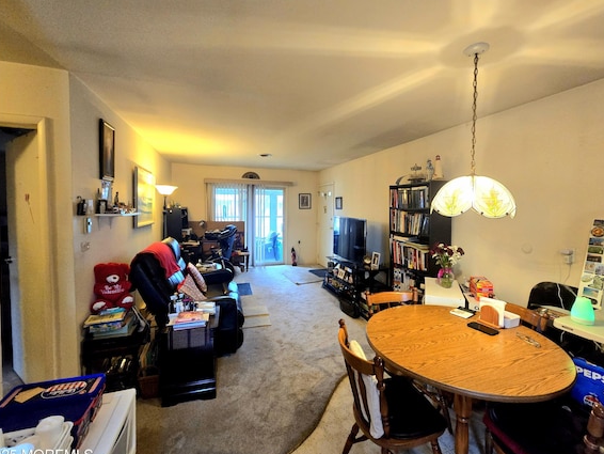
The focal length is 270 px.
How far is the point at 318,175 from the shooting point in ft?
22.6

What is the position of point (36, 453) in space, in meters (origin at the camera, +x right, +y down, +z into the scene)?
(-0.71, 0.61, 0.79)

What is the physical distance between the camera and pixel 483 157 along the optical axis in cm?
262

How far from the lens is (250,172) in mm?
6391

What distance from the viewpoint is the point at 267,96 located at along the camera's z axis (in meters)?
2.29

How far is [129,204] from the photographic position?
10.6ft

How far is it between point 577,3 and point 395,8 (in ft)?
2.67

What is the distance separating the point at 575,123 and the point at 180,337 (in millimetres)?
3393

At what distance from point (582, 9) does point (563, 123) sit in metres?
1.13

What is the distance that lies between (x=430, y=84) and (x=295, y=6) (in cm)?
124

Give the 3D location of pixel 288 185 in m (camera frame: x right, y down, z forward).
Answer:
(-0.30, -1.02, 6.66)

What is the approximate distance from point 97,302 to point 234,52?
2.21 m

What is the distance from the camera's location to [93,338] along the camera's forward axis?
2.18 meters

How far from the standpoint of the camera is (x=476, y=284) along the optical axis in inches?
89.6

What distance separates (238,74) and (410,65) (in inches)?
46.1

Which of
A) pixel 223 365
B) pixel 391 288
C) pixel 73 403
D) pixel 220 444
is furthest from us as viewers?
pixel 391 288

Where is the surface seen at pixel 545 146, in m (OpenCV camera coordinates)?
(2.00, -0.66, 2.13)

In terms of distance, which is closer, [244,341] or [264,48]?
[264,48]

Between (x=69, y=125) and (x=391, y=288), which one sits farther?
(x=391, y=288)

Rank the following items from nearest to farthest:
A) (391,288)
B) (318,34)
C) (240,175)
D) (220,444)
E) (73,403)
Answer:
(73,403) → (318,34) → (220,444) → (391,288) → (240,175)

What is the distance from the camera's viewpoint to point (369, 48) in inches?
62.0

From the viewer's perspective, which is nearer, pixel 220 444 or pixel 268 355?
pixel 220 444

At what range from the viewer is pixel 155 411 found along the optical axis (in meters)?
2.02
